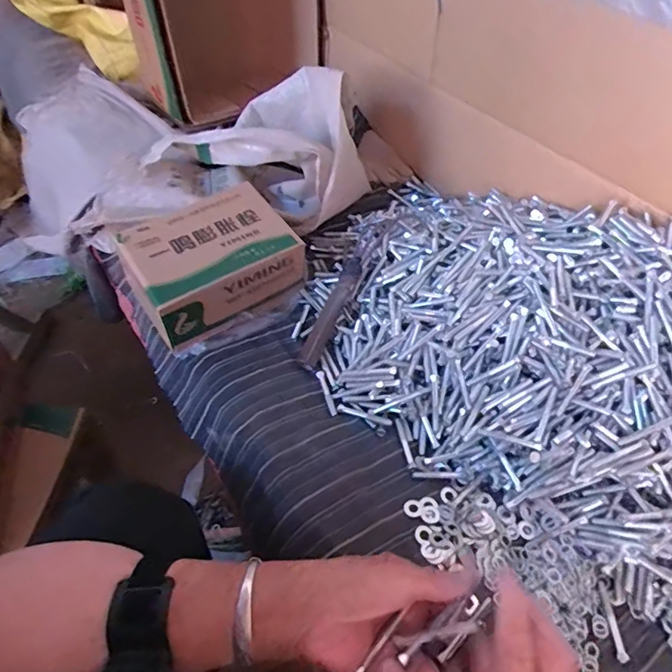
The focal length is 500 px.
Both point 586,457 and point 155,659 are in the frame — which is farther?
point 586,457

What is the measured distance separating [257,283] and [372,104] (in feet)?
1.782

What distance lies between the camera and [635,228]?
0.529m

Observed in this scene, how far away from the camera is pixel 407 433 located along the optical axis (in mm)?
495

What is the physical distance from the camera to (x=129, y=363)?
39.49 inches

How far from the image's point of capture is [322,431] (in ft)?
1.595

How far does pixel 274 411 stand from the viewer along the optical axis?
0.498 m

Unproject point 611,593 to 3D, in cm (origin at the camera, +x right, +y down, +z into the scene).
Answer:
(23.3, 21.8, 41.9)

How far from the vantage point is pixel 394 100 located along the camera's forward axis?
89.2 cm

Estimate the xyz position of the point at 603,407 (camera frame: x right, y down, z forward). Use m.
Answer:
(0.255, 0.068, 0.473)

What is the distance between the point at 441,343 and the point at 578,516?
20.4 cm

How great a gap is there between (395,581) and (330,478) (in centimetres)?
13.9

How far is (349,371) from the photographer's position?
0.525 meters

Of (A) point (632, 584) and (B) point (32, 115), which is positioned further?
(B) point (32, 115)

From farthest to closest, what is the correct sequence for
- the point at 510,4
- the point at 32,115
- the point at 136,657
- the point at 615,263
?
1. the point at 32,115
2. the point at 510,4
3. the point at 615,263
4. the point at 136,657

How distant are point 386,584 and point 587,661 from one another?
192mm

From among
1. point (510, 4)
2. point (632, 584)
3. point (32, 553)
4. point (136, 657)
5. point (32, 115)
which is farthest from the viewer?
point (32, 115)

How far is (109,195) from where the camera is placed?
0.647 m

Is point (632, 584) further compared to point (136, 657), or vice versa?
point (632, 584)

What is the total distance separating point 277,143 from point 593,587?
603 millimetres

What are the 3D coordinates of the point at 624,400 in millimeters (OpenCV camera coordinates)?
(270, 60, 464)

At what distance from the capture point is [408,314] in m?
0.550

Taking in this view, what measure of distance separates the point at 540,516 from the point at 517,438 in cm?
7.2
